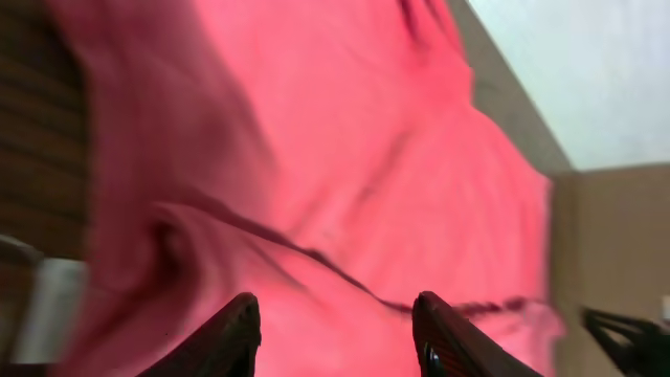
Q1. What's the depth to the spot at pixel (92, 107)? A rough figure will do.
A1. 123 mm.

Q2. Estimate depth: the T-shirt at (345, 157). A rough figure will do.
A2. 225 mm.

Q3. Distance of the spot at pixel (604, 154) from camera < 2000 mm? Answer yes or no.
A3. Yes.

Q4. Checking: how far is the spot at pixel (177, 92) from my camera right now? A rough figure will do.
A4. 146 mm.

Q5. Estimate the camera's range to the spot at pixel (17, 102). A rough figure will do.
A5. 108 mm.

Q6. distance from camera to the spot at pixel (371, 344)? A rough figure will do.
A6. 231 mm.

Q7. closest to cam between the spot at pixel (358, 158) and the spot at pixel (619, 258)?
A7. The spot at pixel (358, 158).

